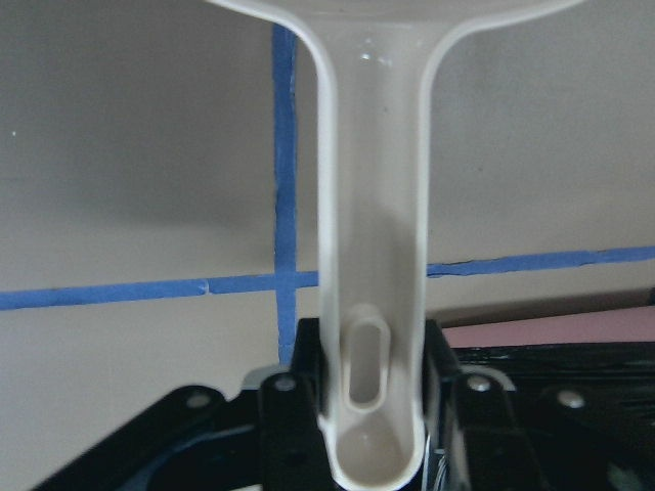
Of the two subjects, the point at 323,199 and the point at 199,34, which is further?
the point at 199,34

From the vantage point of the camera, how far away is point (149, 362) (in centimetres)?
24.4

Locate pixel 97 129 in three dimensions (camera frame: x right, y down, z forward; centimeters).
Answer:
(-9.6, -4.6, 19.3)

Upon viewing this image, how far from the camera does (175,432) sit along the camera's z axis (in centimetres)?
9.3

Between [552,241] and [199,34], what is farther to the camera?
[552,241]

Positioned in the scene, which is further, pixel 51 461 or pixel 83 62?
pixel 51 461

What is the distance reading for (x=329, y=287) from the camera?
0.145 meters

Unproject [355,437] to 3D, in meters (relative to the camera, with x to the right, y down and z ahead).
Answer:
(0.006, 0.062, 0.153)

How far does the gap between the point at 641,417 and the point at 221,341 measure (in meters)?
0.194

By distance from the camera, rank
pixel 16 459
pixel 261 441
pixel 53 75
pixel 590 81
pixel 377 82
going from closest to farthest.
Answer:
1. pixel 261 441
2. pixel 377 82
3. pixel 53 75
4. pixel 590 81
5. pixel 16 459

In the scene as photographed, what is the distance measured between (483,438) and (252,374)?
56 mm

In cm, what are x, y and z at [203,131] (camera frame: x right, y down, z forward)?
(-5.6, -4.7, 20.2)

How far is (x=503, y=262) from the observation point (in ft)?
0.860

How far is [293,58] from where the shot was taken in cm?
19.7

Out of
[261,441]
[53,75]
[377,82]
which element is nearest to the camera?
[261,441]

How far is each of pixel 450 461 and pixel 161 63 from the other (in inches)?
6.80

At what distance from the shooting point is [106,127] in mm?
193

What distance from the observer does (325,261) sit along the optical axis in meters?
0.145

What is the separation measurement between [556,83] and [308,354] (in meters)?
0.179

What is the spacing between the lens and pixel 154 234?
0.216 meters

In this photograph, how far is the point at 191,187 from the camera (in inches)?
8.30

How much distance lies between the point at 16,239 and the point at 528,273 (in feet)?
0.834

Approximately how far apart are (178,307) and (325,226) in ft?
0.402
